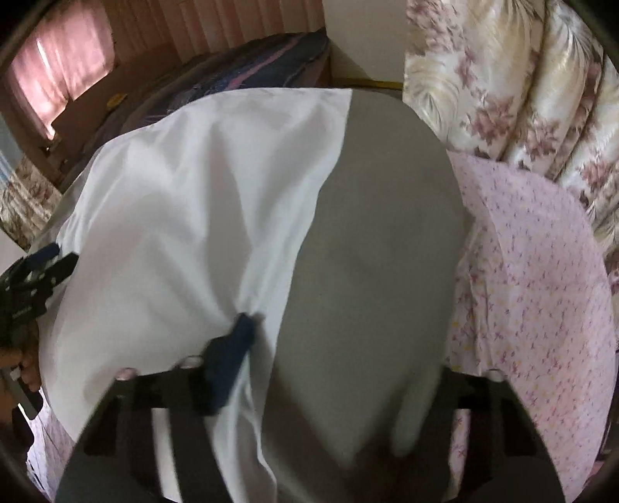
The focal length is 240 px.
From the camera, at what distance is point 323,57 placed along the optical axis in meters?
1.30

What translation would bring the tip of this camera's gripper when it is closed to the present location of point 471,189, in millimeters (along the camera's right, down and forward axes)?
(145, -96, 45)

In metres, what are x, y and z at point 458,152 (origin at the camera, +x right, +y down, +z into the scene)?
(0.159, -0.111, 0.203)

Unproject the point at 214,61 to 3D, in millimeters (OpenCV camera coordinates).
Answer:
(-898, -1811, 1538)

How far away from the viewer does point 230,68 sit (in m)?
1.19

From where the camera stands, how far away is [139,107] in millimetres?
1277

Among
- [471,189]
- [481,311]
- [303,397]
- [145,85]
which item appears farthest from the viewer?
[145,85]

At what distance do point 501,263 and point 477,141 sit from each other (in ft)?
0.47

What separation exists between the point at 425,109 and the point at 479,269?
0.23 meters

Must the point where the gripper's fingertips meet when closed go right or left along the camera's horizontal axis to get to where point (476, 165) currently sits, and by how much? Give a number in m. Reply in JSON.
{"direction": "right", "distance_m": 0.170}

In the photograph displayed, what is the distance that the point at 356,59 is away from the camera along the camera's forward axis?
1.59 metres

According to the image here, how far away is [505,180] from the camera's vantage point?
0.17 metres

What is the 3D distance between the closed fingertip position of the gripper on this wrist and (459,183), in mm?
176

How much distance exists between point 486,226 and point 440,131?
157 mm

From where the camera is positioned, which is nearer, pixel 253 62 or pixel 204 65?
pixel 253 62

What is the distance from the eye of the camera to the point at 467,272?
140 mm

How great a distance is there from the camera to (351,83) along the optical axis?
71.84 inches

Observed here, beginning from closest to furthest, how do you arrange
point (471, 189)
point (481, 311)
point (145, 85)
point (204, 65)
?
point (481, 311), point (471, 189), point (204, 65), point (145, 85)

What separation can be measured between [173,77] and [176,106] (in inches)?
51.15

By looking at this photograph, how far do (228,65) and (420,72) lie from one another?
1724 mm

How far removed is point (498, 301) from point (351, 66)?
2.36 m

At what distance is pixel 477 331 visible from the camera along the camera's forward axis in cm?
11.9

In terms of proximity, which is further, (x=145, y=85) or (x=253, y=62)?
(x=145, y=85)

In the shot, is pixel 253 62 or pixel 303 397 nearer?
pixel 303 397

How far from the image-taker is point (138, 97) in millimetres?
1513

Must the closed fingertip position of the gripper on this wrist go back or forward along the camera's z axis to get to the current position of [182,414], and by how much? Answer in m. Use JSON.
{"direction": "back", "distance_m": 0.082}

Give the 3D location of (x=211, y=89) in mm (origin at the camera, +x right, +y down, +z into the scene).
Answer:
(-535, -892, 975)
